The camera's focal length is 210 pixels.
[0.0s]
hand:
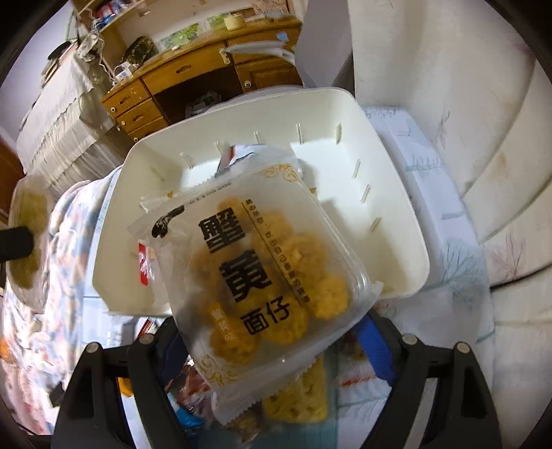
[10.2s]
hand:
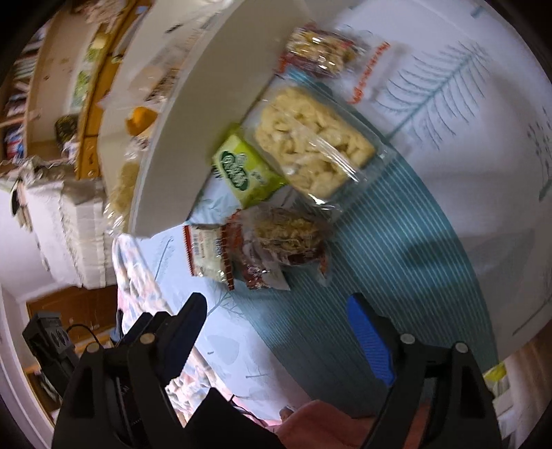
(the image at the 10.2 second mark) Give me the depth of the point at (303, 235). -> Approx. 5.5 in.
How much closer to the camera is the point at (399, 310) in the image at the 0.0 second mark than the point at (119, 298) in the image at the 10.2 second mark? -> 43.3 in.
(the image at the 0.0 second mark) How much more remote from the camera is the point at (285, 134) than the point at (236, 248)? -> Approx. 7.6 in.
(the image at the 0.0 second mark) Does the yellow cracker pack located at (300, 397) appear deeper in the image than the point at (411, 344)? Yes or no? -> Yes.
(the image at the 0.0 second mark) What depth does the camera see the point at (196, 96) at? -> Approx. 48.0 in.
